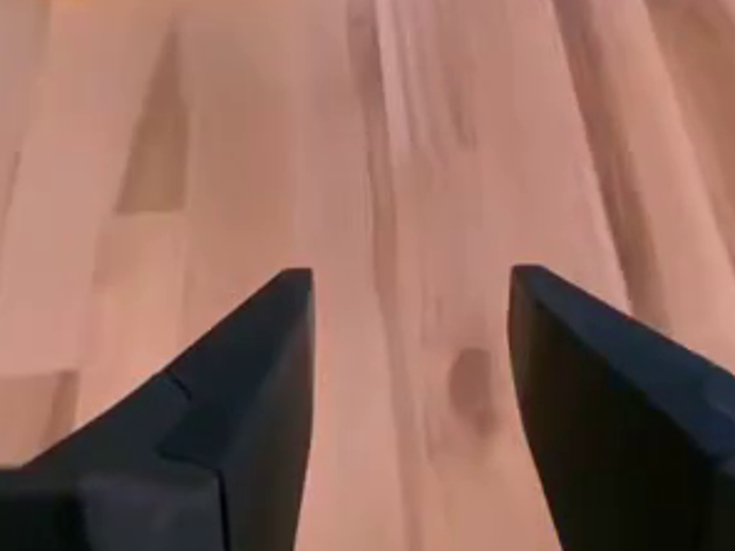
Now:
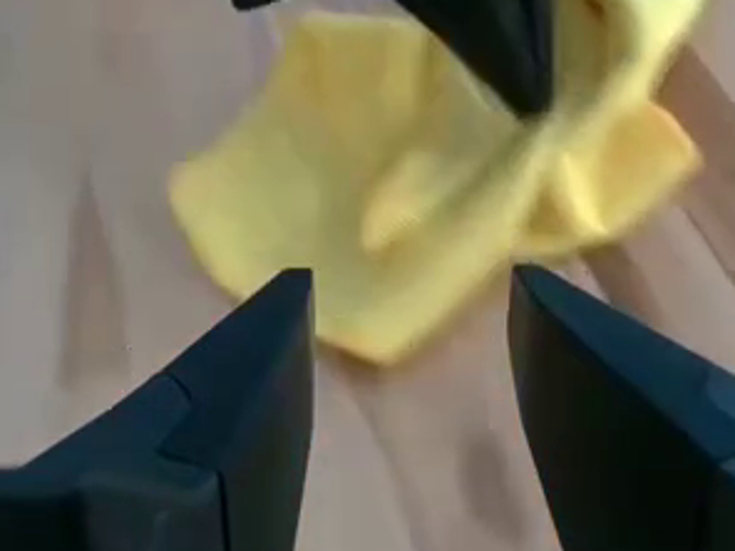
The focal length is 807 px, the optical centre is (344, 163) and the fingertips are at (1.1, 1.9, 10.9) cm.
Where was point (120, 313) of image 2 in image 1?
[182, 159]
